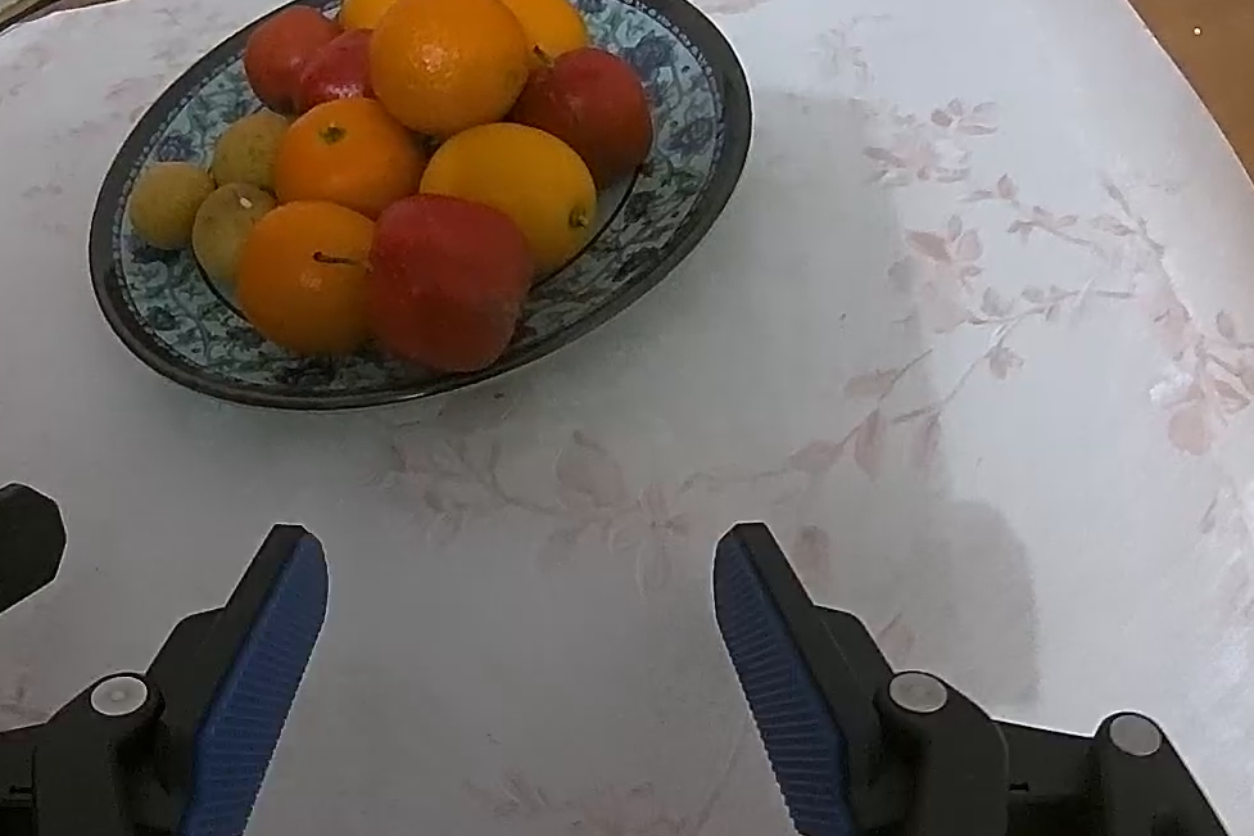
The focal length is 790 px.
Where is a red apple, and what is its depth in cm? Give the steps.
Position in the image: (447, 269)
Endpoints: (424, 365), (467, 202)
Size in the image = sqrt((467 - 424)**2 + (365 - 202)**2) = 169 px
Physical size ~ 2.8 cm
Distance from the camera = focal length * physical size / size in the image = 790 * 2.8 / 169 = 13.1 cm
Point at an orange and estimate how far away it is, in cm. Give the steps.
Position in the image: (533, 176)
Endpoints: (453, 138), (589, 236)
Size in the image = sqrt((589 - 453)**2 + (236 - 138)**2) = 168 px
Physical size ~ 3.5 cm
Distance from the camera = focal length * physical size / size in the image = 790 * 3.5 / 168 = 16.5 cm
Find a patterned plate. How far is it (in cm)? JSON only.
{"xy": [162, 303], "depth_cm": 18.0}
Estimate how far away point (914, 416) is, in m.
0.142
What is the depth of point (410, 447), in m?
0.159
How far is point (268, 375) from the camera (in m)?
0.159
